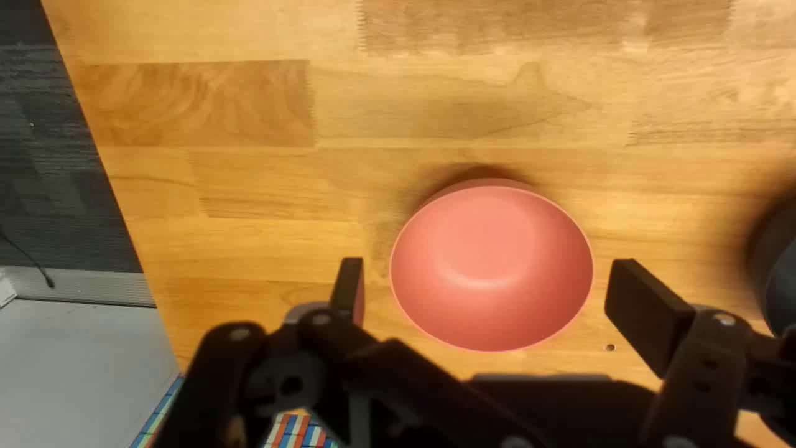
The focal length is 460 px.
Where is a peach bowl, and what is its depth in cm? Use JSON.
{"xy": [490, 267], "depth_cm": 45.6}
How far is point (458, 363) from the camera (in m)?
0.53
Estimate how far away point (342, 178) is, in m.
0.43
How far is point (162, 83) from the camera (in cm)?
40.6
